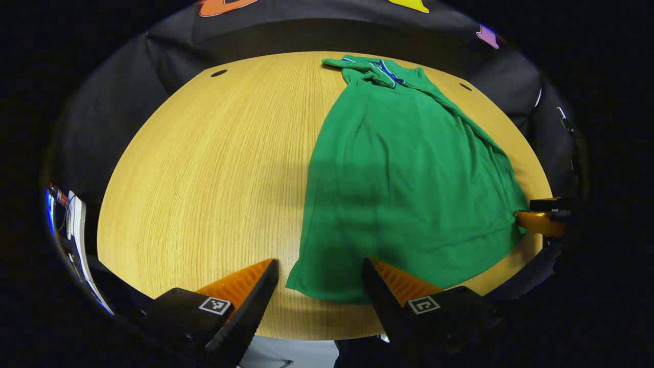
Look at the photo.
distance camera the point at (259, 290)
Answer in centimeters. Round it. 9 centimeters.
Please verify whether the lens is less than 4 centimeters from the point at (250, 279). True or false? false
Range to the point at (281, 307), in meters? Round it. Depth: 0.12 meters.
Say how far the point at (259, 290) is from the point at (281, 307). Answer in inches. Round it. They're about 3 inches apart.
